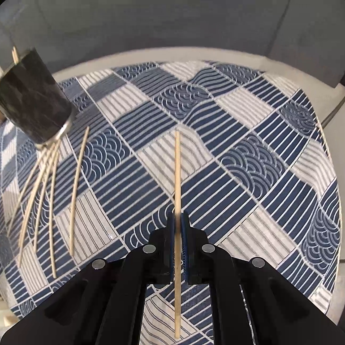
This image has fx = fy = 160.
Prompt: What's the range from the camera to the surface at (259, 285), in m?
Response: 0.048 m, roughly.

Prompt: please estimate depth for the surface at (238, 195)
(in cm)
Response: It's about 17.3 cm away.

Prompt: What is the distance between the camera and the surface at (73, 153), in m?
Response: I'd say 0.219 m.

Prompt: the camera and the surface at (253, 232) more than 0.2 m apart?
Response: No

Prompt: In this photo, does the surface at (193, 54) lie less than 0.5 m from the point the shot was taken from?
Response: Yes

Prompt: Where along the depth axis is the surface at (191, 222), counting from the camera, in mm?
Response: Roughly 166 mm from the viewpoint.

